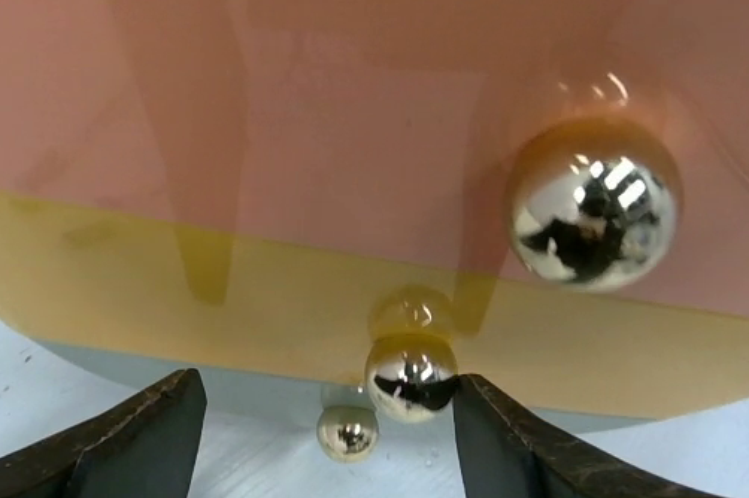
The brass knob at (594, 184) width? Roughly is fine.
Answer:
~23 millimetres
Range to the brass knob at (594, 184)? Roughly is fine.
Answer:
~80 millimetres
